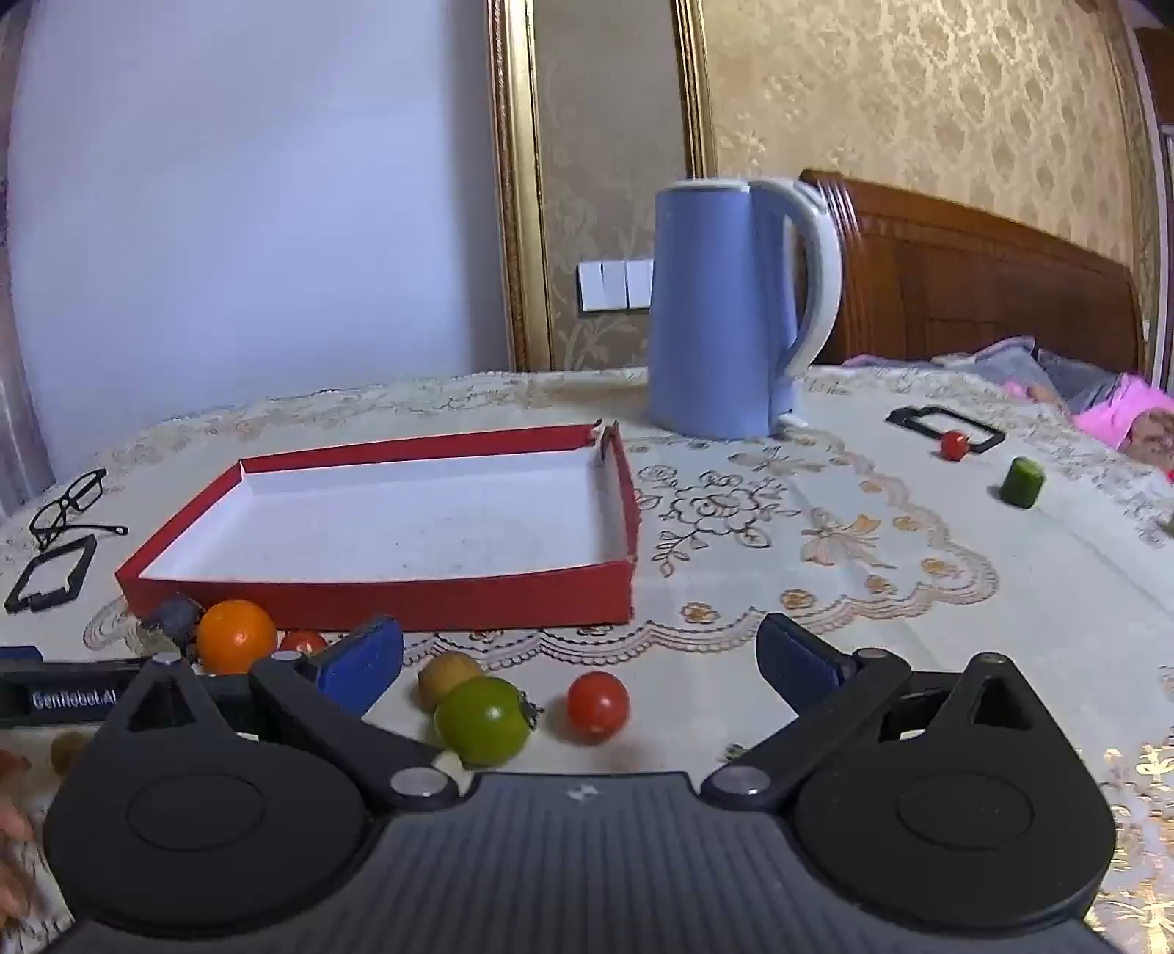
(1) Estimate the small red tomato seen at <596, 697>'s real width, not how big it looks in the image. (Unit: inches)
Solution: 0.9
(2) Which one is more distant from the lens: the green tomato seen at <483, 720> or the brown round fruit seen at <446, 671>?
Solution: brown round fruit
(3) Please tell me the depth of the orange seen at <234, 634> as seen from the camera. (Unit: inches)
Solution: 8.4
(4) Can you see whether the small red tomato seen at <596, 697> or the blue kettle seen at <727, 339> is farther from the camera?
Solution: blue kettle
